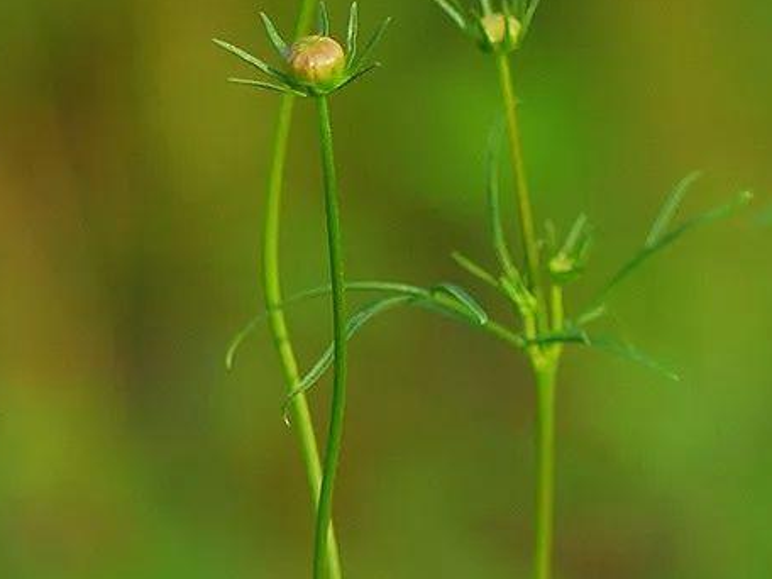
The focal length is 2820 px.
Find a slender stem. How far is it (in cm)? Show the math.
Location: (520, 175)
Edges: (503, 53), (540, 310)
Span in the image = √((540 - 503)² + (310 - 53)²) = 260 px
Physical span ≈ 3.7 cm
Depth = focal length × physical span / span in the image = 2820 × 3.7 / 260 = 40.1 cm
